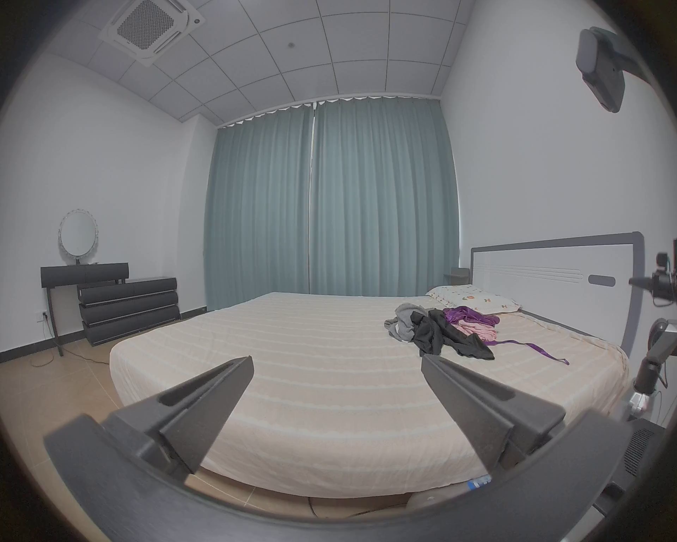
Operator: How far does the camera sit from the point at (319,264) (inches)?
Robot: About 80.2 inches.
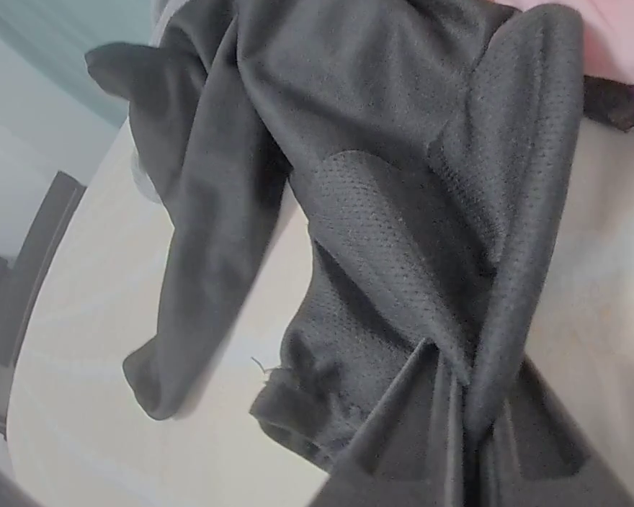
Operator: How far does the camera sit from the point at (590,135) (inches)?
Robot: About 3.2 inches.
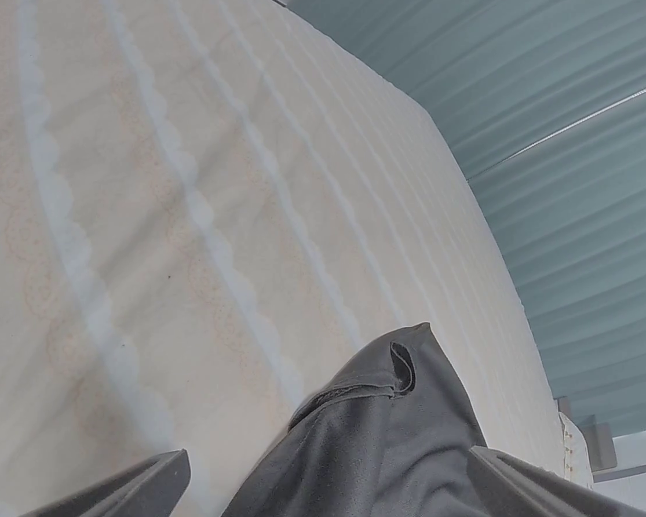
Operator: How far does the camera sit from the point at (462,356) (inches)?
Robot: About 14.3 inches.
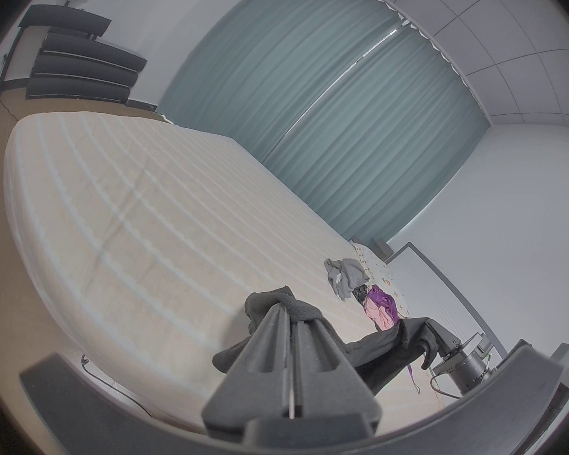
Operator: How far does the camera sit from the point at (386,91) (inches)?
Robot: About 48.4 inches.
